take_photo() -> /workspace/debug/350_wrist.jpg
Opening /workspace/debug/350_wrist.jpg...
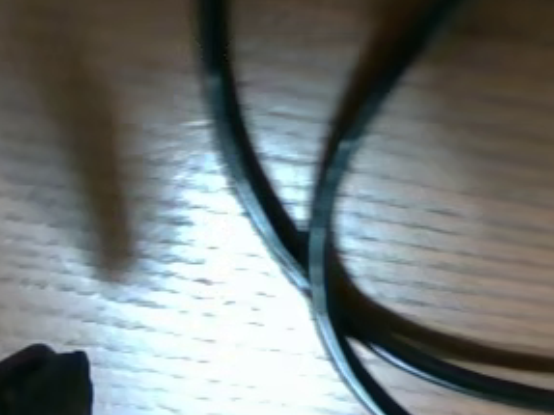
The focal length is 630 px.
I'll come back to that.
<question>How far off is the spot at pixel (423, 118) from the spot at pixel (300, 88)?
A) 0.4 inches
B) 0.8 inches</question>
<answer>B</answer>
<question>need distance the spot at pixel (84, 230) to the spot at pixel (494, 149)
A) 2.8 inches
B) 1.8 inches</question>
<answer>A</answer>
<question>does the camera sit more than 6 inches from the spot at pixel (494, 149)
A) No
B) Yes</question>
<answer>A</answer>
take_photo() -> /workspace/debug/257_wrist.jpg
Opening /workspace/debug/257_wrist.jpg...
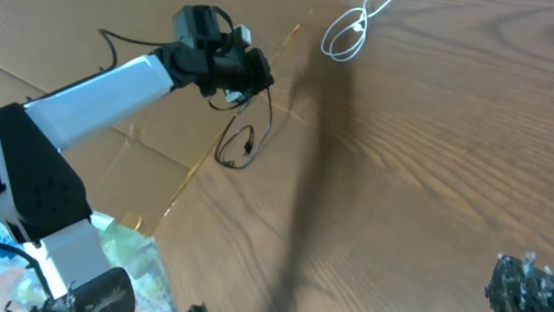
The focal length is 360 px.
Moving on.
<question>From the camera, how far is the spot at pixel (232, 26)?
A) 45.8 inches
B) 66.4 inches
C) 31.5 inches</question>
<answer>C</answer>
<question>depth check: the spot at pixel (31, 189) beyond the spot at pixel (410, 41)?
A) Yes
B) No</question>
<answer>B</answer>
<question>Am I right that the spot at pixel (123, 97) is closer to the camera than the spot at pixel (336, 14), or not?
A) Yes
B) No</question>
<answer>A</answer>
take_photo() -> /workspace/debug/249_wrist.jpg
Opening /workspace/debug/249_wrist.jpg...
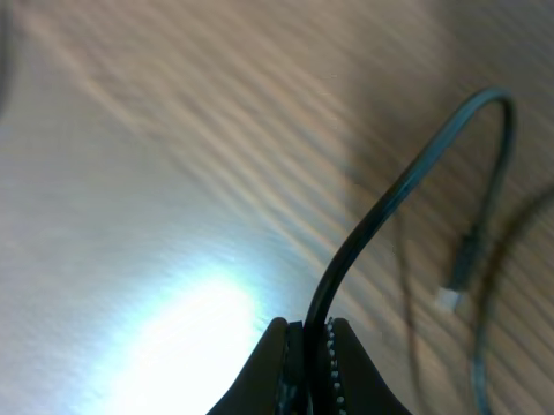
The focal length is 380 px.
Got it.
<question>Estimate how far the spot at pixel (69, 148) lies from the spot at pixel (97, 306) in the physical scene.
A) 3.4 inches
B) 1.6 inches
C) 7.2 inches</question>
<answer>A</answer>
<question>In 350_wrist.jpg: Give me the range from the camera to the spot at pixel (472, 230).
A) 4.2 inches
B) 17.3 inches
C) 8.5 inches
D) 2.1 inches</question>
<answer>A</answer>
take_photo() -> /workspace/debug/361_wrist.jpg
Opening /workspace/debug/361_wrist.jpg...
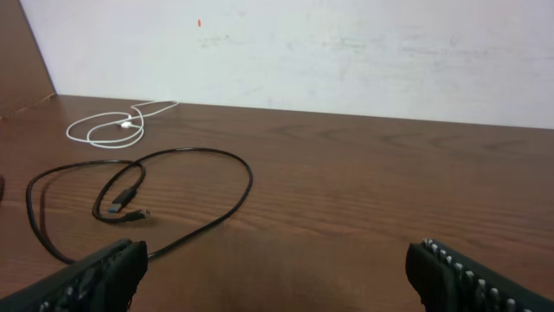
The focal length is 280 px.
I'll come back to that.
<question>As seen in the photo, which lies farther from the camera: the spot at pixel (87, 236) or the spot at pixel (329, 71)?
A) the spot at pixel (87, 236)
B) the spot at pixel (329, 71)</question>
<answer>B</answer>
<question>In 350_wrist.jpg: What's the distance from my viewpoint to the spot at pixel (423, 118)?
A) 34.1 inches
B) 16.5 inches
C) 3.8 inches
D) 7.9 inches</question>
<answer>C</answer>
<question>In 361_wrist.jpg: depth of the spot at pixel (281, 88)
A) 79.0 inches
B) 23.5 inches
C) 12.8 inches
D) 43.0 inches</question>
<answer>B</answer>
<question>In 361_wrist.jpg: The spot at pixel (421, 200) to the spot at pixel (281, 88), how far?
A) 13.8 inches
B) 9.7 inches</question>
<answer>A</answer>
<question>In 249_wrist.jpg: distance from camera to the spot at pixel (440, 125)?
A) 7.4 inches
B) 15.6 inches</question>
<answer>A</answer>
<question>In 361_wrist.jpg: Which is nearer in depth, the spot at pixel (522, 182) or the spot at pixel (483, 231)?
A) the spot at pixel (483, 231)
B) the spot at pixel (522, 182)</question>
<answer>A</answer>
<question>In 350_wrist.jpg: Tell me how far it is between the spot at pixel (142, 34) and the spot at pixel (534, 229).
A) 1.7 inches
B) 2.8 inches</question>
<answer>B</answer>
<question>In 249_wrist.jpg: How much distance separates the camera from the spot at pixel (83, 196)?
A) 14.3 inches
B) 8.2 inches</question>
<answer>B</answer>
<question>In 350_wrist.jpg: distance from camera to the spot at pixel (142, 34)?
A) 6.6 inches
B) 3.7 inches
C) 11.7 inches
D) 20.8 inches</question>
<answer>B</answer>
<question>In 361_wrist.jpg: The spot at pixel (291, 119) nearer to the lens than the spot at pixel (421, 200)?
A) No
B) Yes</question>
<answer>A</answer>
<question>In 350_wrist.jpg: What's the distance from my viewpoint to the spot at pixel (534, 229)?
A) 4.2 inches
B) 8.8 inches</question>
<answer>A</answer>
